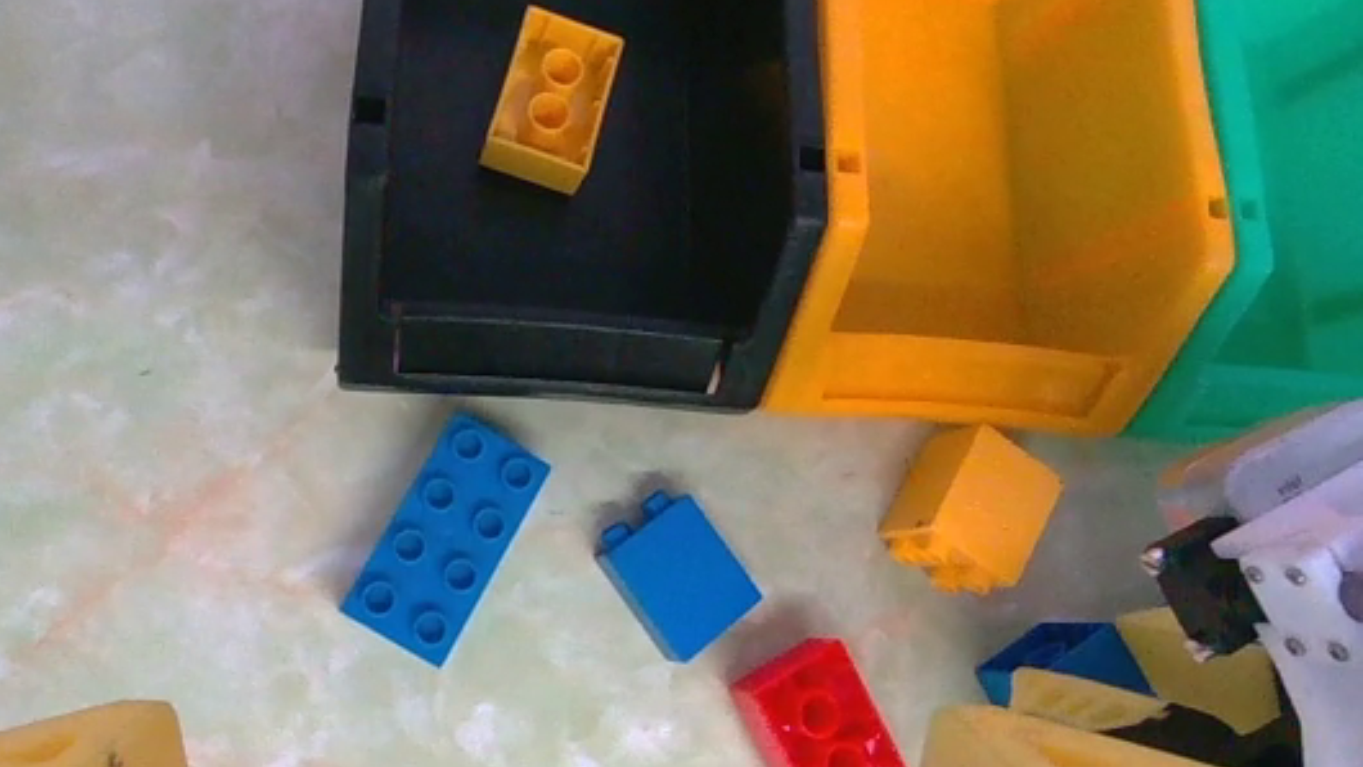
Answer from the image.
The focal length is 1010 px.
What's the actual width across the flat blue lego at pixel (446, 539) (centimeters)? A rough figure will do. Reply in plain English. The flat blue lego at pixel (446, 539) has a width of 3 centimetres.
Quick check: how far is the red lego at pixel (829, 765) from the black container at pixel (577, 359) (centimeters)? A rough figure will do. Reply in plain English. The distance separating the red lego at pixel (829, 765) and the black container is roughly 14 centimetres.
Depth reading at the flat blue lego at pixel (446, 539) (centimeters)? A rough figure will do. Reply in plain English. The flat blue lego at pixel (446, 539) sits 28 centimetres from the camera.
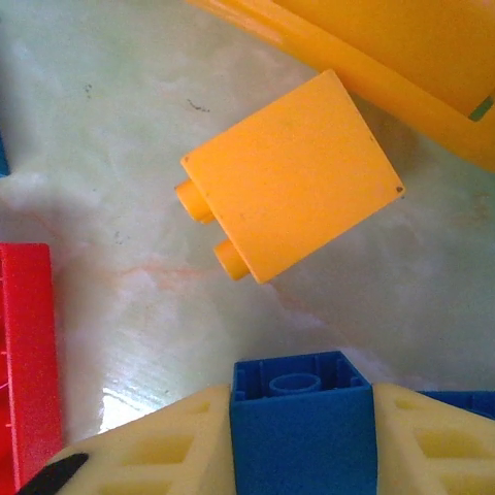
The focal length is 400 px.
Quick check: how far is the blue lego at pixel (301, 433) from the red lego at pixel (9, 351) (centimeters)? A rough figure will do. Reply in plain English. The distance separating the blue lego at pixel (301, 433) and the red lego at pixel (9, 351) is roughly 7 centimetres.
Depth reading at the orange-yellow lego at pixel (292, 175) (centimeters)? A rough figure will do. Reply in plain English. The orange-yellow lego at pixel (292, 175) sits 9 centimetres from the camera.
